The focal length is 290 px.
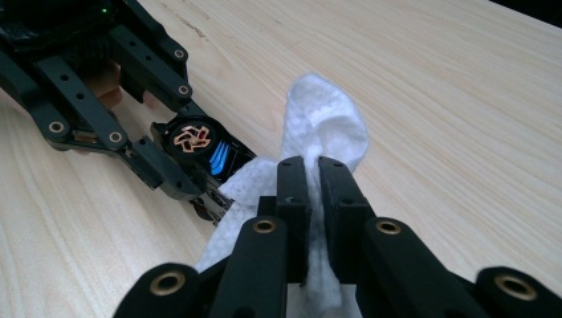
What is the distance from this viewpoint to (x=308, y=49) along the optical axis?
0.292m

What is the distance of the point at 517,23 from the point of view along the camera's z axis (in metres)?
0.340

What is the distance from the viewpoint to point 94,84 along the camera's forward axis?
17.1cm

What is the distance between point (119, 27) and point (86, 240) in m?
0.122

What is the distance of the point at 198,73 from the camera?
0.263m

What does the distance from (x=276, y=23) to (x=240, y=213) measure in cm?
26.8

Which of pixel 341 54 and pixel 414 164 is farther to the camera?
pixel 341 54

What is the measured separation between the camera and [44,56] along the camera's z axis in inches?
5.21

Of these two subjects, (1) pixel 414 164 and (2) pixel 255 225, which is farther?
(1) pixel 414 164

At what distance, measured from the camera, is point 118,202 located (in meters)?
0.183

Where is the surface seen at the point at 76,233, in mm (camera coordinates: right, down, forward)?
(-121, 45, 170)

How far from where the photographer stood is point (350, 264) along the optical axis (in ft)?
0.251

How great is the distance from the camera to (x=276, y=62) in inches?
10.90

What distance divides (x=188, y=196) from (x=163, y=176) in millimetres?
16

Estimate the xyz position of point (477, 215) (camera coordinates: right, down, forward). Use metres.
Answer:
(0.128, 0.037, 0.186)

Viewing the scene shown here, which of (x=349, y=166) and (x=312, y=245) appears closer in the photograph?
(x=312, y=245)

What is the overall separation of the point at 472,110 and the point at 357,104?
0.328 ft

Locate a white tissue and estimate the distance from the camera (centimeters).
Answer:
(325,130), 14.7 centimeters
